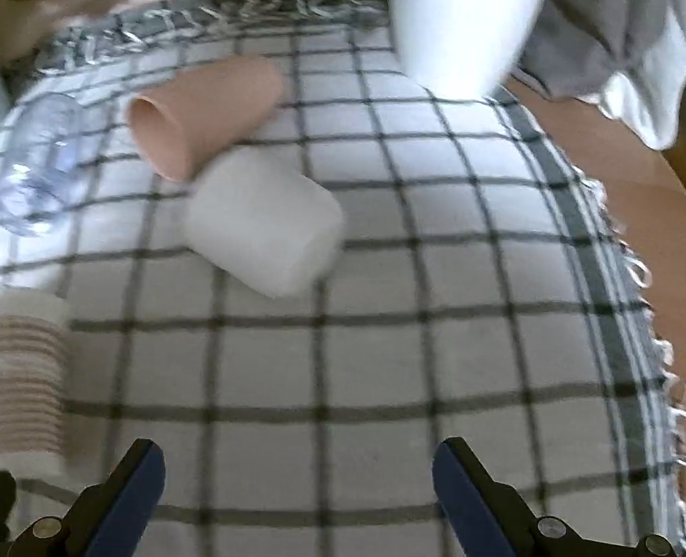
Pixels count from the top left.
Which has the larger depth value, the spot at pixel 218,547 or the spot at pixel 471,185? Answer: The spot at pixel 471,185.
Quick one: depth of the spot at pixel 244,89? No need to be exact. Answer: ~27cm.
what is distance of the spot at pixel 117,296 to the camera
No need to be exact. Answer: ~23cm.
Depth reading at the spot at pixel 349,266? No need to be exact. Answer: ~24cm.
Depth to the spot at pixel 501,223, please. No need to be exact. Answer: ~27cm.
I'd like the distance from the camera to the spot at pixel 625,300. No need to be exact. Answer: ~24cm.
Between the spot at pixel 501,223 and the spot at pixel 349,266, how far is it? No need to be exact. Answer: ~11cm.
